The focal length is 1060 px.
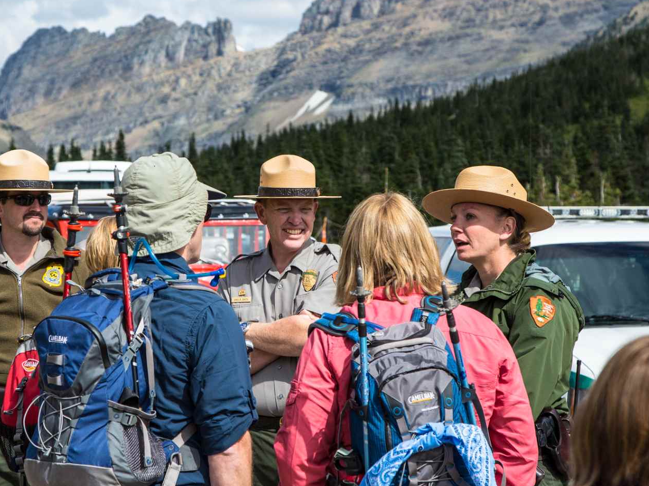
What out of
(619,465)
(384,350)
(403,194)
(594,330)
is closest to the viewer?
(619,465)

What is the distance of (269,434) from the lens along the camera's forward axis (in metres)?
4.42

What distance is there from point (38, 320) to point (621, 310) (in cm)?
362

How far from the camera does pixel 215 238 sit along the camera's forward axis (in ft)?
39.5

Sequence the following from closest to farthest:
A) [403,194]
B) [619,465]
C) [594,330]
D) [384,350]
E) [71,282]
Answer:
[619,465], [384,350], [403,194], [71,282], [594,330]

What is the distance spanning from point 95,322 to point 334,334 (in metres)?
0.68

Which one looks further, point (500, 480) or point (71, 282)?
point (71, 282)

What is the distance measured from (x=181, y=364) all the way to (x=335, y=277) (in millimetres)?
1767

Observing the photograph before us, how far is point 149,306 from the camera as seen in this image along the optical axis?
300cm

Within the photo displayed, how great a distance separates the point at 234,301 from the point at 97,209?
260 inches

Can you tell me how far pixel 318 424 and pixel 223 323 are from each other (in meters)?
0.40

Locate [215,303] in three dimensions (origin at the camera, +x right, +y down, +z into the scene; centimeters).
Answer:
(-32, 18, 304)

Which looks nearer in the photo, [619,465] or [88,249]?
[619,465]

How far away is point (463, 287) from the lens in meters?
4.56

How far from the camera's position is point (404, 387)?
286cm

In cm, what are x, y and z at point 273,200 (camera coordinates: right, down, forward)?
(-23, -19, 483)

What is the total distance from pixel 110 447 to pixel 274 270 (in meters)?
1.99

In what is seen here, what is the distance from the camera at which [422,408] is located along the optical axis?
2.85 m

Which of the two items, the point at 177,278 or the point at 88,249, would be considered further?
the point at 88,249

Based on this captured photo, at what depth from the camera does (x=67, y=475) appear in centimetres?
282

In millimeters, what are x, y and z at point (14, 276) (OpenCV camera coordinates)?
(-1392, 151, 4691)

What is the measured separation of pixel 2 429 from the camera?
4257mm

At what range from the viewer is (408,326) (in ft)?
9.88
